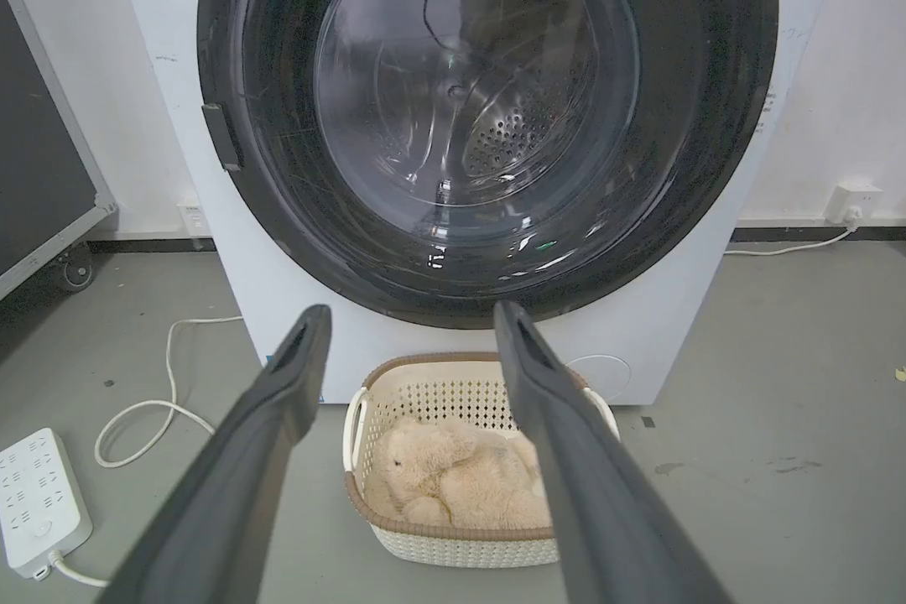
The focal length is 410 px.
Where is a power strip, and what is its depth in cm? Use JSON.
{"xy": [45, 523], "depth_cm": 53.8}
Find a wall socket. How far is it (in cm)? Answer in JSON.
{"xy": [858, 195], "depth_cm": 93.4}
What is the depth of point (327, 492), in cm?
58.4
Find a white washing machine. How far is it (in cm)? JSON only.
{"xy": [459, 153], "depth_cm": 46.0}
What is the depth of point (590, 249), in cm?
43.0
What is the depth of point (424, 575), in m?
0.49
